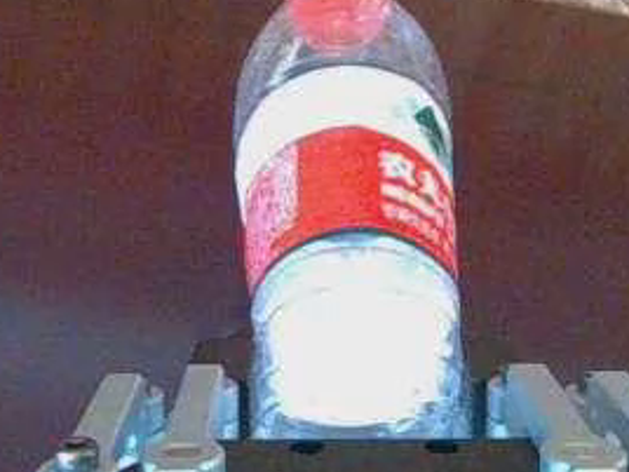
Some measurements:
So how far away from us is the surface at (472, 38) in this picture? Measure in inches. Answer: 15.3 in
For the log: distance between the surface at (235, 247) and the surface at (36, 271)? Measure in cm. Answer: 5.9 cm
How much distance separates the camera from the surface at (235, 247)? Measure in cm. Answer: 28.3 cm
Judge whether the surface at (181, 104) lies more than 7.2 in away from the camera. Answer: Yes
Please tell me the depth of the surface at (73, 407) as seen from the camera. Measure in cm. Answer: 23.9 cm
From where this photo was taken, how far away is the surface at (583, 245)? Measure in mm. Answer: 315 mm
